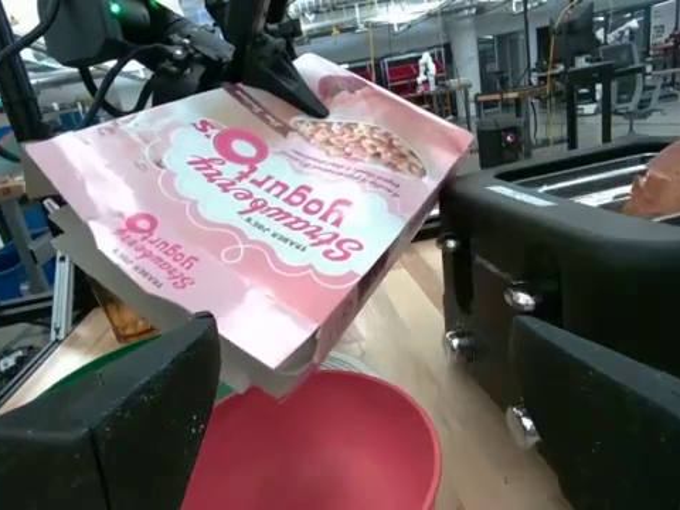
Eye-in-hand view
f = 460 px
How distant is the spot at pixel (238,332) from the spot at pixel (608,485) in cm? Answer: 16.6
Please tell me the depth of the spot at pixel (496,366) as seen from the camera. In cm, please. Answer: 34.1
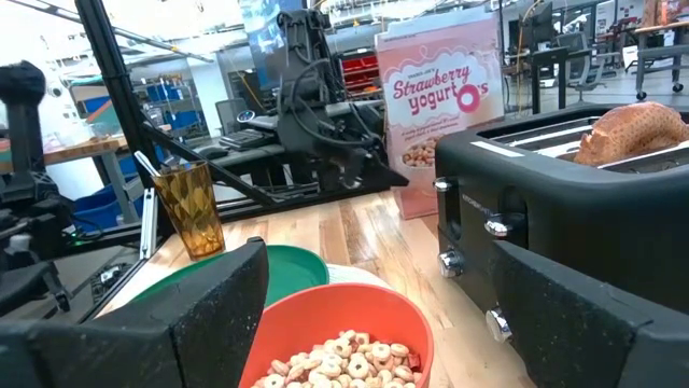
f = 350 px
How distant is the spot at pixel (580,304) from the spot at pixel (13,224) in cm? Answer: 95.6
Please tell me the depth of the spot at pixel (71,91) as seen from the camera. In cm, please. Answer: 344.2
